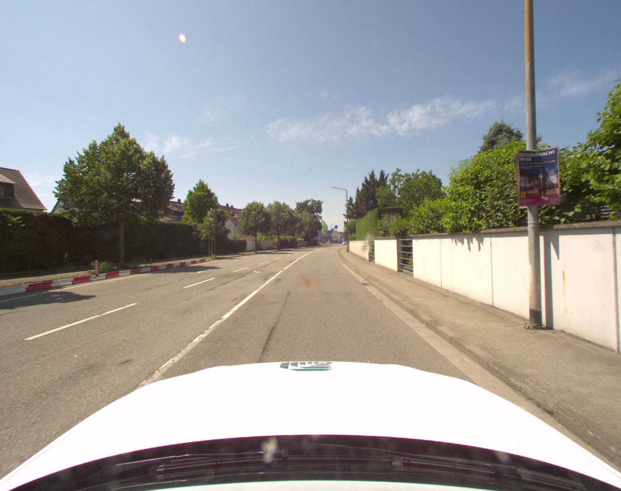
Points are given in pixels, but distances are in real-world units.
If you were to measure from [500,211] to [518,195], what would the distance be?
156 centimetres

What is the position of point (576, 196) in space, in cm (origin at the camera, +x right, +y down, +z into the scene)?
(445, -81, 548)

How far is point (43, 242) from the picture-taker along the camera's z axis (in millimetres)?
19132

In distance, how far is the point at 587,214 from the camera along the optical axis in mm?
5281

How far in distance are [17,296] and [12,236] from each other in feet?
34.5

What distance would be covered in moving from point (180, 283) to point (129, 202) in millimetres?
10002

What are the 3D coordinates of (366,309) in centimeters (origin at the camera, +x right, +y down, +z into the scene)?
(123, 141, 726)

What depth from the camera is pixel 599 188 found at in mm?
4085

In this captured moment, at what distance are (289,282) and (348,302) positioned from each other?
4.37 meters

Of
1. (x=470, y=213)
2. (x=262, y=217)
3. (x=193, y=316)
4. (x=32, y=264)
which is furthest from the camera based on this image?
(x=262, y=217)

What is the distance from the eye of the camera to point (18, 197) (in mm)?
36419

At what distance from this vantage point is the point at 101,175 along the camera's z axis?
58.8 ft

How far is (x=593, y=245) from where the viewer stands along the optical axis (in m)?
4.27

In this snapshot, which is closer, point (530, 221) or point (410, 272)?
point (530, 221)

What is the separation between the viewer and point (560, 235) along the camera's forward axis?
483 centimetres

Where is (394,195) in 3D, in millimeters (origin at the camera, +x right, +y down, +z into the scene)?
(13827, -8202, 53089)

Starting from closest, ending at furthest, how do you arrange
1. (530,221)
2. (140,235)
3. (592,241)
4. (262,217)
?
(592,241) < (530,221) < (140,235) < (262,217)

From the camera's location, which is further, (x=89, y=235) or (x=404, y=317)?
(x=89, y=235)

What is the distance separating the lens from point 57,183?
59.4 ft

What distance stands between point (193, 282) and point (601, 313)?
1201 centimetres

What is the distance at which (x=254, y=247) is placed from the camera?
54327 mm

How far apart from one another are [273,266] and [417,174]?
136 ft

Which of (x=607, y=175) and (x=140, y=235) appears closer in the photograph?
(x=607, y=175)
